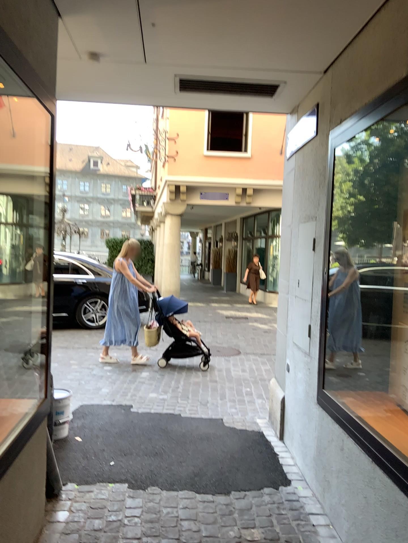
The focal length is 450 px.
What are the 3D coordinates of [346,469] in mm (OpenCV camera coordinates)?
(715, 1007, 2287)

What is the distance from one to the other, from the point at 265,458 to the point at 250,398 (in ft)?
4.85

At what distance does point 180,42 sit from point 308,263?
62.8 inches

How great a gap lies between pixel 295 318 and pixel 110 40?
7.03 feet

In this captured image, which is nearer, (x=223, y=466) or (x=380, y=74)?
(x=380, y=74)

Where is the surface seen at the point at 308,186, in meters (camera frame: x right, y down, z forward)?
(0.71, -0.58, 3.13)

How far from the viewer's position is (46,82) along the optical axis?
217 centimetres

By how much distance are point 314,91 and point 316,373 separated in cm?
188

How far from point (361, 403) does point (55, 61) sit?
257 centimetres

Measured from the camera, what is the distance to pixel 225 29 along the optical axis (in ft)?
7.59

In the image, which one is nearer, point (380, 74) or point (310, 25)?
point (380, 74)

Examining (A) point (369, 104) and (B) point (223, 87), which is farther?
(B) point (223, 87)

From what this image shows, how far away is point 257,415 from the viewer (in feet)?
13.7

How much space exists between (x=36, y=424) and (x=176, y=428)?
5.70 feet

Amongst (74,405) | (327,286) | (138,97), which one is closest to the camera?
(327,286)

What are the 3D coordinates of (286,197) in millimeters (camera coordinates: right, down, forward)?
(645, -572, 3557)

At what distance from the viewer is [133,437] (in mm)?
3506

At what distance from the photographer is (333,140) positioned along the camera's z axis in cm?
261

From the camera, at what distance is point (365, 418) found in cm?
226

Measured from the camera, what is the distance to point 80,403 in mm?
4336

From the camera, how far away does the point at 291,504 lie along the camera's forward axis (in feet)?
8.69

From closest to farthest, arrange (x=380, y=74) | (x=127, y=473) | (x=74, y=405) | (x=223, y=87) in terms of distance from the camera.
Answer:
1. (x=380, y=74)
2. (x=127, y=473)
3. (x=223, y=87)
4. (x=74, y=405)

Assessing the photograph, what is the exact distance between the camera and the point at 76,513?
2494mm
